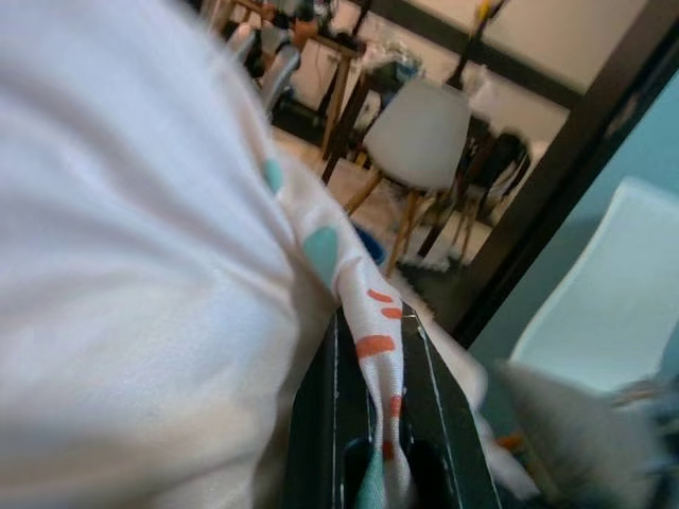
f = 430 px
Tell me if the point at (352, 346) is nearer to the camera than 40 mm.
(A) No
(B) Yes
(A) No
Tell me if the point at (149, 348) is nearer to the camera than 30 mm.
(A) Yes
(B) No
(B) No
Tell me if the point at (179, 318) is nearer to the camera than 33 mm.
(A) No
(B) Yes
(A) No
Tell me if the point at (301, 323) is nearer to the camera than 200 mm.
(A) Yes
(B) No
(A) Yes
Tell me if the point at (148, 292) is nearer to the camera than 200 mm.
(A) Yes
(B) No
(A) Yes
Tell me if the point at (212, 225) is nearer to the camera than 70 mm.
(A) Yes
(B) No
(B) No
